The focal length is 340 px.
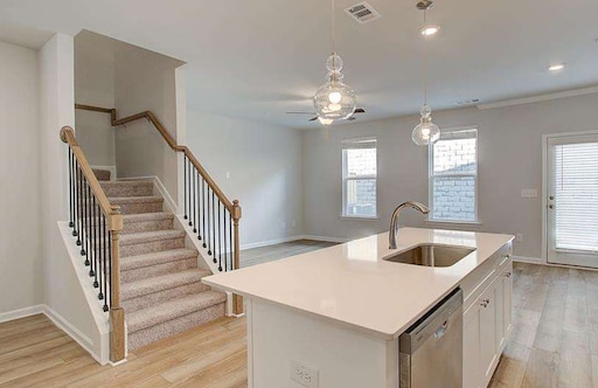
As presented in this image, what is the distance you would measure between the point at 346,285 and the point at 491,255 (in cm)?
107

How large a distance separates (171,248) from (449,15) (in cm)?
342

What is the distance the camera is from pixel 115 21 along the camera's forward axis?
281cm

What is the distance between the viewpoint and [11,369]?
8.03 feet

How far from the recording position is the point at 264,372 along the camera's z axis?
4.90ft

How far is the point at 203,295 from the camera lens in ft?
11.0

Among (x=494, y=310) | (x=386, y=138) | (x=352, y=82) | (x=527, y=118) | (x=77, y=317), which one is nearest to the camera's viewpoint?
(x=494, y=310)

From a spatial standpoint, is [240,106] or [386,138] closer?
[240,106]

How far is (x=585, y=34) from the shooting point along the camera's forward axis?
3.02 meters

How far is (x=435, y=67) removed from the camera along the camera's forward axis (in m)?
3.88

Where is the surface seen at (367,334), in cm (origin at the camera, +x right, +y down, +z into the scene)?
(22, 45, 110)

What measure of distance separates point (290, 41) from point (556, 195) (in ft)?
15.2

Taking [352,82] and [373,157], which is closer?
[352,82]

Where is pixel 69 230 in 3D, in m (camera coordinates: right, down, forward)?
(-2.02, 0.32, 3.07)

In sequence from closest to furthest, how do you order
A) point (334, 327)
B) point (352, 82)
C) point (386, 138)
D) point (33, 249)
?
point (334, 327) < point (33, 249) < point (352, 82) < point (386, 138)

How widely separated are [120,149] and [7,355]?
10.1 feet

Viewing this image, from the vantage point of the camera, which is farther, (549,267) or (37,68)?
(549,267)

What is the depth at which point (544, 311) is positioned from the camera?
342cm

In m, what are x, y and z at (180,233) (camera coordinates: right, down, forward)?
(-1.29, 0.43, 3.78)

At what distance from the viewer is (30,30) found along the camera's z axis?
3.05 meters

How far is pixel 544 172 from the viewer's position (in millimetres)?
5182

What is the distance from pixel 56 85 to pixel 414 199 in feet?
18.7

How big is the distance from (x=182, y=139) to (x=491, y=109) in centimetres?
492
